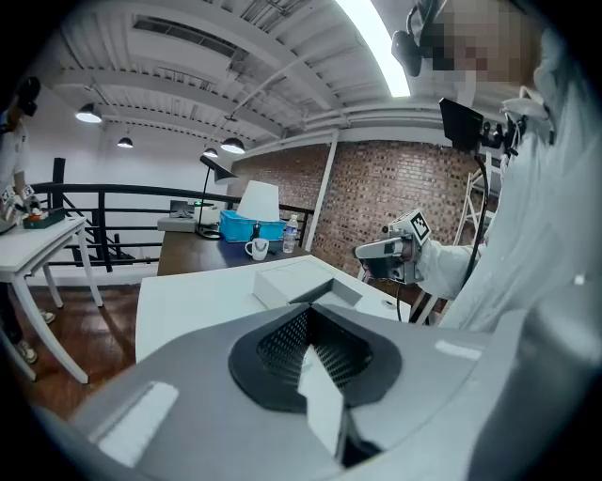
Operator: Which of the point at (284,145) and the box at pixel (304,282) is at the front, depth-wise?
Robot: The box at pixel (304,282) is closer.
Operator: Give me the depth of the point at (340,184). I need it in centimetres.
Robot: Depth: 223.7 cm.
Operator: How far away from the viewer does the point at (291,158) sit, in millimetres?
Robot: 2982 mm or so.
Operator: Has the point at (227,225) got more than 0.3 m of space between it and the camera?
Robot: yep
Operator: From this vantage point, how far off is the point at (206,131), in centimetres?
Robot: Estimated at 282.1 cm.
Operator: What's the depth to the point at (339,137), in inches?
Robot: About 87.3 in from the camera.
